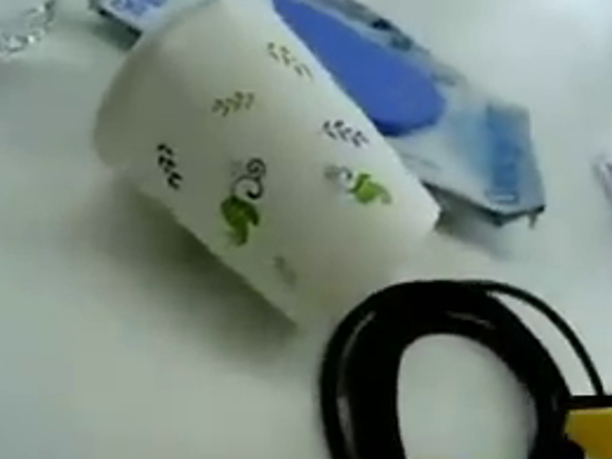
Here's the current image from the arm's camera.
<question>With pixel x growing to the right, is the x of the paper cup at (224, 121) minus the x of the blue lid at (387, 85) positive or negative?
A) positive
B) negative</question>
<answer>B</answer>
<question>In a mirrored, selfie-style preview of this shot, which way from the paper cup at (224, 121) is the blue lid at (387, 85): right or left?
A) right
B) left</question>
<answer>B</answer>
<question>If an editor dragged the two together until they overlapped, respecting occlusion by depth, which of the blue lid at (387, 85) or the paper cup at (224, 121) would get covered?
A) the blue lid
B) the paper cup</question>
<answer>A</answer>
<question>If the camera were focused on the blue lid at (387, 85), would switching to the paper cup at (224, 121) mean focusing farther away?
A) no
B) yes</question>
<answer>A</answer>
